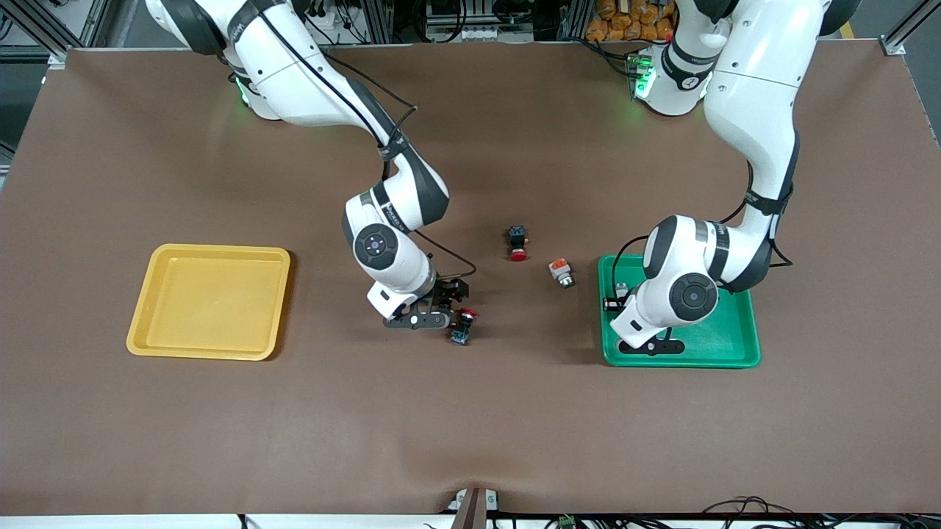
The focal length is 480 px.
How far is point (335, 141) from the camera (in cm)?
125.6
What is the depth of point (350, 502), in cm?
96.0
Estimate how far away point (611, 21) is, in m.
2.150
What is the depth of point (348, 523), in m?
0.954
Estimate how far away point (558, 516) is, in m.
0.946
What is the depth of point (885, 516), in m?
0.929
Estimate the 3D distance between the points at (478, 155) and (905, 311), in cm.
103.4
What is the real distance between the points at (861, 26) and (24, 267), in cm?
350.4
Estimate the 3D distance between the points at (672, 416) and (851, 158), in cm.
82.9
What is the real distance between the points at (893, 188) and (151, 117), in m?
1.919
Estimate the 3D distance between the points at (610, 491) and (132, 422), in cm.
100.9
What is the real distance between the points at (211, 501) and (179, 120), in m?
0.957
